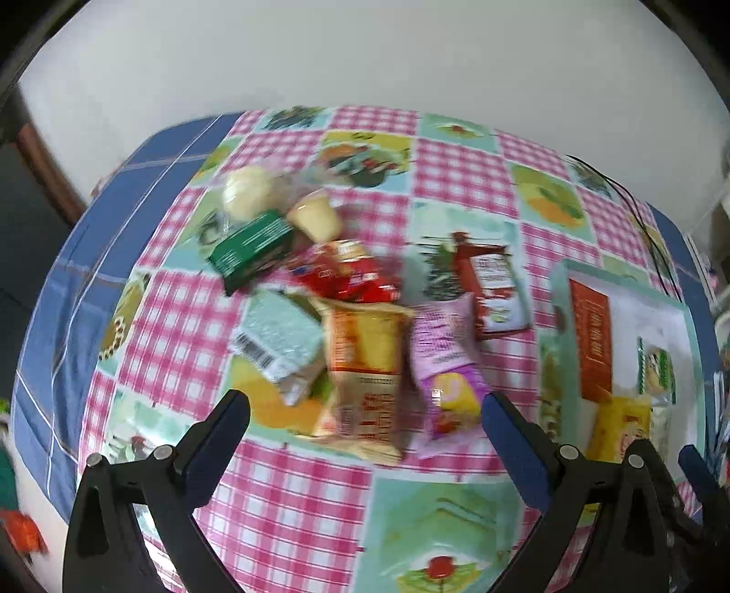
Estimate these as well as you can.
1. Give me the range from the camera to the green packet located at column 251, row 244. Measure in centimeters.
~21.5 centimeters.
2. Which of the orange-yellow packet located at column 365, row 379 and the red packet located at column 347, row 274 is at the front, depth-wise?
The orange-yellow packet.
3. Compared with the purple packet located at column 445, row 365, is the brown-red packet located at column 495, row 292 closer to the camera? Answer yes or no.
No.
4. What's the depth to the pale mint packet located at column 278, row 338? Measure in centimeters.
~18.1 centimeters.
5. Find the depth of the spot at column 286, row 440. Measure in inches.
~6.9 inches.
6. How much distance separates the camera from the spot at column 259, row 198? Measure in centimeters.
~22.7 centimeters.
